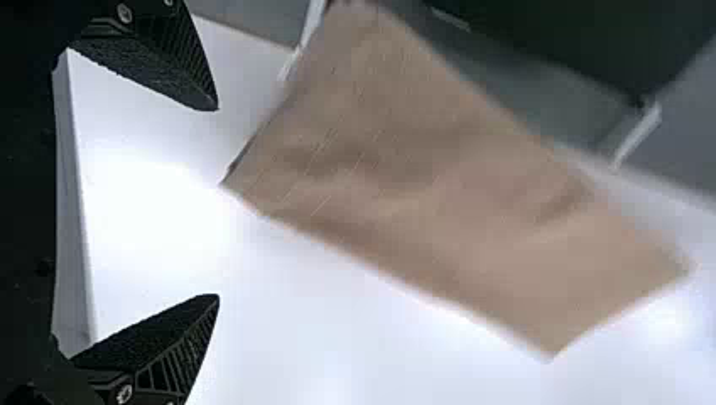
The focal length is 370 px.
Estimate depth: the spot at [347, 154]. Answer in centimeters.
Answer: 26.9 centimeters
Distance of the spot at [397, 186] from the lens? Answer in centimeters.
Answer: 28.8 centimeters
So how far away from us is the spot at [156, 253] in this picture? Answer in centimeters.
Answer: 35.3 centimeters
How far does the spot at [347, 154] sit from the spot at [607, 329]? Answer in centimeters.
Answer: 40.3 centimeters
